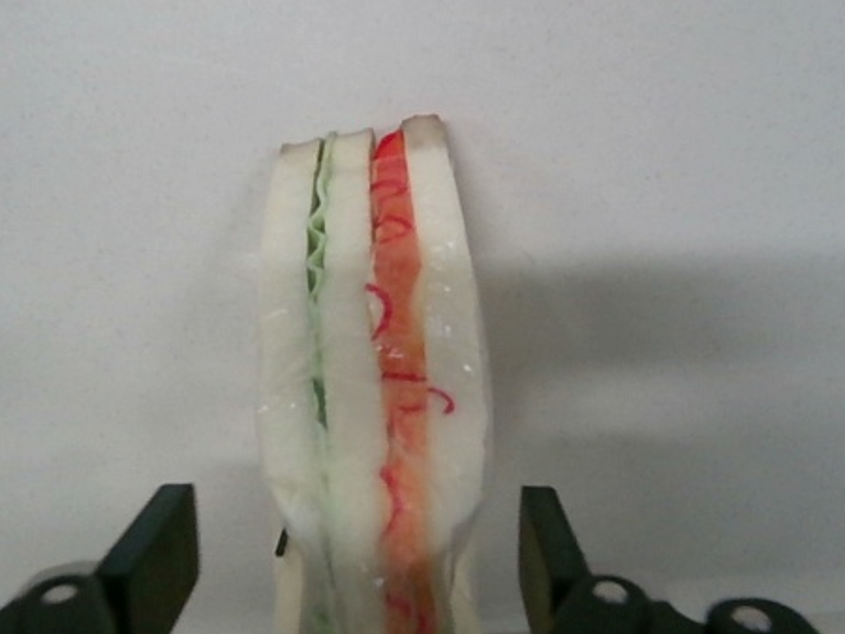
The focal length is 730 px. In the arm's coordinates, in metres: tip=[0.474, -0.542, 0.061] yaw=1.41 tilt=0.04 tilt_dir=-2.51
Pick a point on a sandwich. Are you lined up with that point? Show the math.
Sandwich: pixel (372, 400)
Going straight down, the gripper lands at: (362, 510)
Error right in the picture ≈ 0.004 m
Error up in the picture ≈ 0.030 m
Picture right, in the arm's axes = (cos(yaw), sin(yaw)) = (cos(1.41), sin(1.41)) = (0.160, 0.987)
Picture up, in the arm's axes = (-sin(yaw), cos(yaw)) = (-0.987, 0.160)
Move = error right × picture right + error up × picture up = 0.004 × (0.160, 0.987) + 0.030 × (-0.987, 0.160) = (-0.029, 0.009) m
New position = tip + move = (0.474, -0.542) + (-0.029, 0.009) = (0.445, -0.533) m
Length of the move = √((-0.029)² + 0.009²) = 0.030 m
Lined up (within 0.02 m)? 0.030 ≥ 0.02, so no
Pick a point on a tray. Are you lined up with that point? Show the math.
Tray: pixel (752, 98)
Going straight down, the gripper lands at: (362, 510)
Error right in the picture ≈ 0.106 m
Error up in the picture ≈ 0.094 m
Picture right, in the arm's axes = (cos(yaw), sin(yaw)) = (cos(1.41), sin(1.41)) = (0.160, 0.987)
Picture up, in the arm's axes = (-sin(yaw), cos(yaw)) = (-0.987, 0.160)
Move = error right × picture right + error up × picture up = 0.106 × (0.160, 0.987) + 0.094 × (-0.987, 0.160) = (-0.076, 0.120) m
New position = tip + move = (0.474, -0.542) + (-0.076, 0.120) = (0.398, -0.422) m
Length of the move = √((-0.076)² + 0.120²) = 0.142 m
Lined up (within 0.02 m)? 0.142 ≥ 0.02, so no
